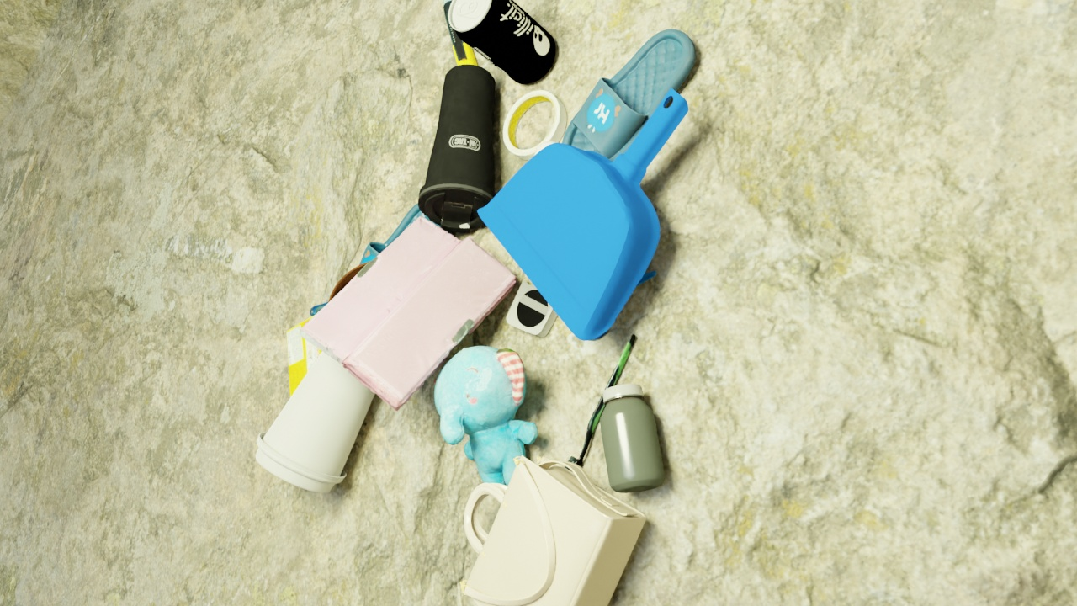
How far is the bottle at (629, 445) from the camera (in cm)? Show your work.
Edges: (620, 384), (640, 491)
True span across the line of sight ≈ 11.7 cm
Span in the image = √((640 - 620)² + (491 - 384)²) = 109 px
Focal length ≈ 770 px
Distance = focal length × true span / span in the image = 770 × 11.7 / 109 = 82.7 cm
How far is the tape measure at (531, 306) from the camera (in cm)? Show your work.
Edges: (531, 284), (512, 326)
True span across the line of sight ≈ 5.9 cm
Span in the image = √((531 - 512)² + (326 - 284)²) = 46 px
Distance = focal length × true span / span in the image = 770 × 5.9 / 46 = 98.8 cm
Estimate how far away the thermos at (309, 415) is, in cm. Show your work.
Edges: (356, 376), (283, 480)
True span across the line of sight ≈ 17.8 cm
Span in the image = √((356 - 283)² + (480 - 376)²) = 127 px
Distance = focal length × true span / span in the image = 770 × 17.8 / 127 = 107.9 cm
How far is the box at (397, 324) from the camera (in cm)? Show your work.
Edges: (472, 240), (349, 371)
True span across the line of sight ≈ 22.5 cm
Span in the image = √((472 - 349)² + (371 - 240)²) = 180 px
Distance = focal length × true span / span in the image = 770 × 22.5 / 180 = 96.2 cm
